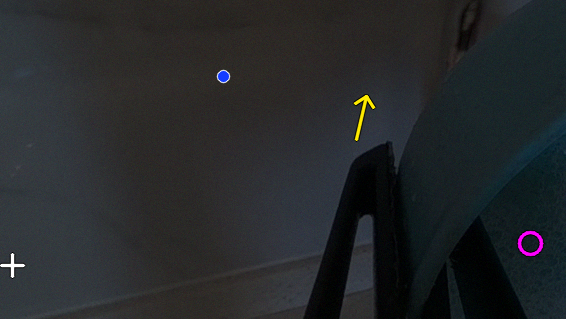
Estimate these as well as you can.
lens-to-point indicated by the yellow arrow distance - 0.47 m
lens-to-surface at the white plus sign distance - 0.46 m
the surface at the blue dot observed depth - 0.43 m
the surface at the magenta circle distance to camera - 0.17 m
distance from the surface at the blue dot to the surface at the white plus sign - 0.22 m
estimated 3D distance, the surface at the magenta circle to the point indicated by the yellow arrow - 0.31 m
